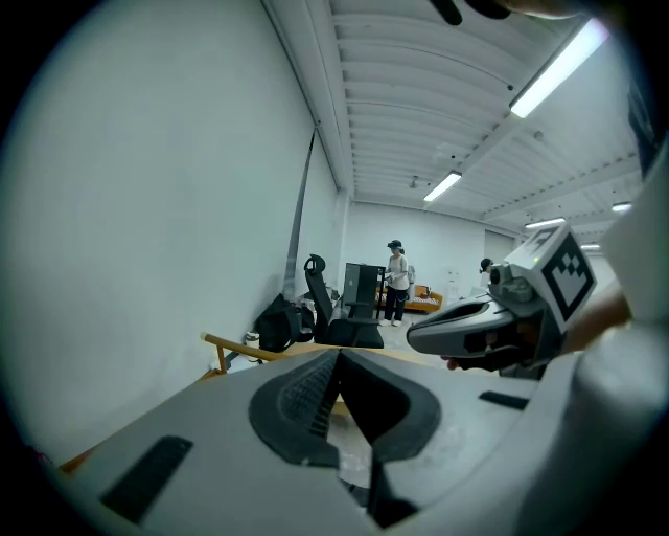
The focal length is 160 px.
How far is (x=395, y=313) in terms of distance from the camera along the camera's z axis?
9.450 feet

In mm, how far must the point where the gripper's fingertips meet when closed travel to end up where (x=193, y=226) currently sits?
718

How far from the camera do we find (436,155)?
6.599 ft

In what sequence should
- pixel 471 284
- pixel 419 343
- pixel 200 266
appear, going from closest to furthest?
pixel 419 343
pixel 200 266
pixel 471 284

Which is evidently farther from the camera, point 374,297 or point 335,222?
point 335,222

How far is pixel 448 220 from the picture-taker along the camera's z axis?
387.2 cm

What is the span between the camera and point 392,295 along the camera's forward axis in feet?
9.355

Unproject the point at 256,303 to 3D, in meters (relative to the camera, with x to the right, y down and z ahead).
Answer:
(-0.569, 0.244, 1.012)

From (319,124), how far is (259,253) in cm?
166.8

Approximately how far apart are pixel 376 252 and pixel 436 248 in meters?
1.679

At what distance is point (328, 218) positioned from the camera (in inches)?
108.65

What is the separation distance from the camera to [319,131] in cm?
156.9

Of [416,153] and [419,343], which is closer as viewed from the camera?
[419,343]

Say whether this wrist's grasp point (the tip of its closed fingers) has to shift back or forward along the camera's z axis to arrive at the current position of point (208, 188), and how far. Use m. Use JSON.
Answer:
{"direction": "forward", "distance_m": 0.401}

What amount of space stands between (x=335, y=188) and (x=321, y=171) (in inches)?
41.01

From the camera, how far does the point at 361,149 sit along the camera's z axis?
2.291 metres

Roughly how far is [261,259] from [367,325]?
0.882 meters

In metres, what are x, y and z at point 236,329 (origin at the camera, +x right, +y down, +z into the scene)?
(-0.603, 0.363, 0.806)

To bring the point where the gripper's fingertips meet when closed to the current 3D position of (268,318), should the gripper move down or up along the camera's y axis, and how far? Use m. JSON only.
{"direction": "down", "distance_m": 0.294}

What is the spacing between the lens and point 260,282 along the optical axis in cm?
104.6

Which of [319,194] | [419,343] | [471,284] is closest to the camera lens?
[419,343]

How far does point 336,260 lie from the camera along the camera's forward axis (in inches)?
126.57

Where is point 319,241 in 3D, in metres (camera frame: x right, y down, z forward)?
(-0.284, -0.399, 2.315)

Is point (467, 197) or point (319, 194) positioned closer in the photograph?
point (319, 194)

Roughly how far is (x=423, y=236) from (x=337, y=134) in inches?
132.17

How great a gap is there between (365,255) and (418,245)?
1479 millimetres

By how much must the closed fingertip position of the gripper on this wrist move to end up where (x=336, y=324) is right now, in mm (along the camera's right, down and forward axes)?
(-32, 520, 1450)
